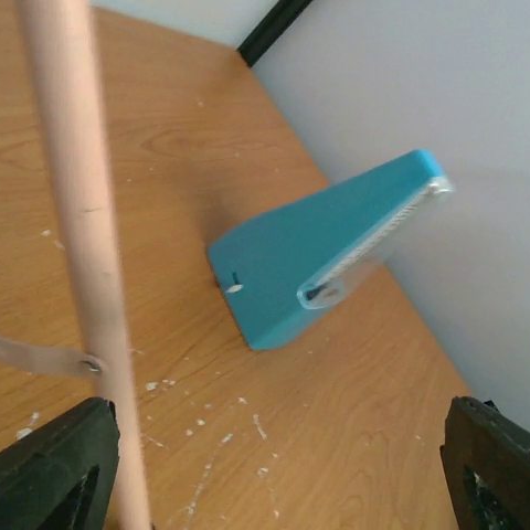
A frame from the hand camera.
<question>Would the fingertips overshoot the blue metronome at (285,265) if the gripper advanced 400 mm?</question>
<answer>Yes.</answer>
<question>Horizontally in the image, is the leg at (57,27) on the left or the right of the blue metronome at (285,265)?</question>
<answer>Left.</answer>
<question>When the leg at (57,27) is moved over to the blue metronome at (285,265), does it end up farther from the camera or closer to it?</question>
<answer>Farther.</answer>
<question>If the goal is to close the gap to the leg at (57,27), should the gripper travel up or down in the image?</question>
<answer>Up.</answer>
<question>The blue metronome at (285,265) is the goal: which vertical direction on screen gets the leg at (57,27) there?</question>
<answer>Down.</answer>
